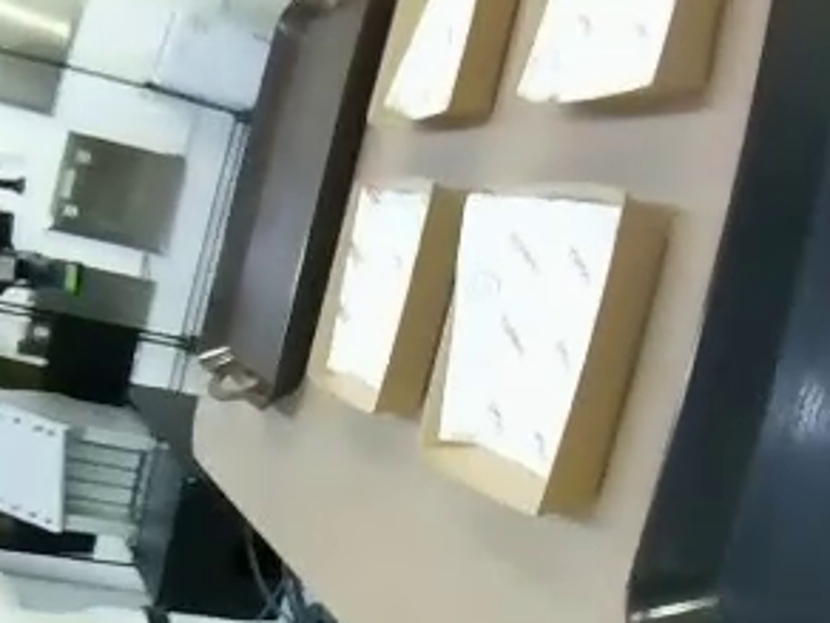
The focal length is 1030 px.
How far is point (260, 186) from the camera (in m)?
1.04
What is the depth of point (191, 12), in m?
4.00
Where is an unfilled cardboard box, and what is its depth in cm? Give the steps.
Location: (396, 274)
Opposite edges: (361, 407), (417, 180)
Span in the image = √((417 - 361)² + (407 - 180)²) = 234 px
Physical span ≈ 14.5 cm
Depth = focal length · physical span / span in the image = 1030 · 14.5 / 234 = 63.8 cm
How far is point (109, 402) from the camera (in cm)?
241.3
